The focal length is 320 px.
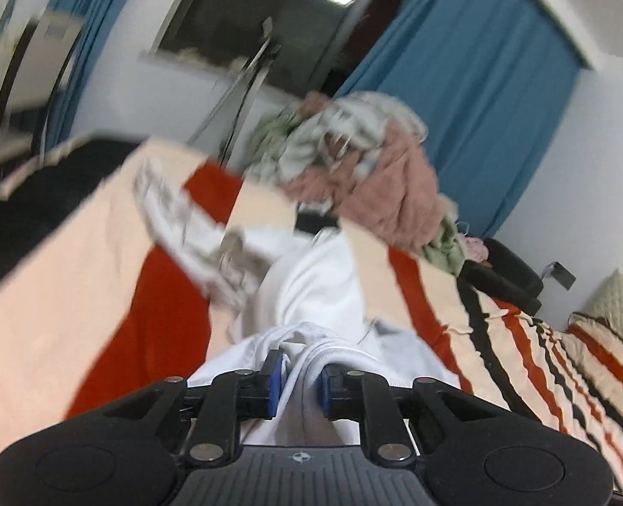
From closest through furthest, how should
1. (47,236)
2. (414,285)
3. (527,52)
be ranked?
(47,236) → (414,285) → (527,52)

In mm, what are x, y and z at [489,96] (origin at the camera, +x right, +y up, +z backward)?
(1056, 956, -1537)

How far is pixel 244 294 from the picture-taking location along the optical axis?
32.2cm

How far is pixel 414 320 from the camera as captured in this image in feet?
1.67

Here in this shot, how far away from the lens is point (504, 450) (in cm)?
5.0

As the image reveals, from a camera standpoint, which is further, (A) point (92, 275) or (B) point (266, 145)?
(B) point (266, 145)

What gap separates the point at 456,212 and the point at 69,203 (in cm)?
181.1

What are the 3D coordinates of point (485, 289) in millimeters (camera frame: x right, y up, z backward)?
(777, -146, -1273)

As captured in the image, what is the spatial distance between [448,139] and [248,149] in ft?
3.71

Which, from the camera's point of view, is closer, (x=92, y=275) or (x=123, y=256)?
(x=92, y=275)

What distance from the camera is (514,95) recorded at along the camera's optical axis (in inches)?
60.64

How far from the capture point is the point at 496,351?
1.958 ft

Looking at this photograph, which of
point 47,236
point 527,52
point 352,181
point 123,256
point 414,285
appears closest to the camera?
point 47,236

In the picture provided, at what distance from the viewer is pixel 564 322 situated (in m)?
1.30

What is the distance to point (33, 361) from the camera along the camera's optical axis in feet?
0.48

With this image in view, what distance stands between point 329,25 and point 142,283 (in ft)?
5.79

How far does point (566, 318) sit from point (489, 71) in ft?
4.79

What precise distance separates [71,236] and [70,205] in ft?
0.18

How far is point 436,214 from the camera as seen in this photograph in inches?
51.06

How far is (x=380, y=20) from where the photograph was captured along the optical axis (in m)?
1.45

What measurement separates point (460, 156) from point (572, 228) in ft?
2.69

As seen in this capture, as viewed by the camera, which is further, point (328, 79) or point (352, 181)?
point (328, 79)

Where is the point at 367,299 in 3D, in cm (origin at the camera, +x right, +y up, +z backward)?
(8.5, -6.9, -47.8)
